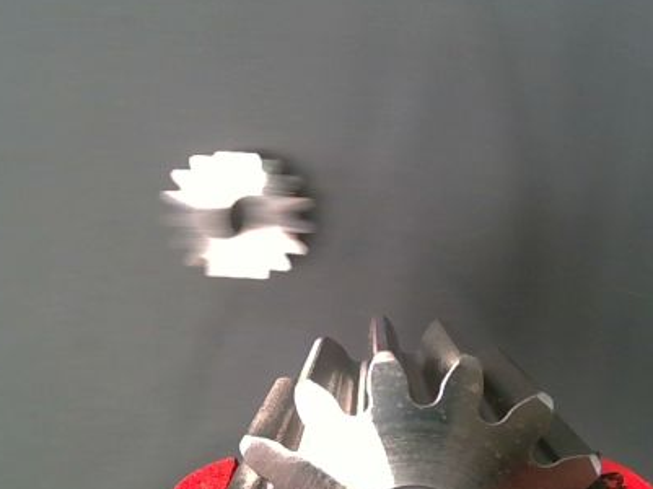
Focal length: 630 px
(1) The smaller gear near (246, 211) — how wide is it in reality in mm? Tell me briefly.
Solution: It's about 44 mm across.
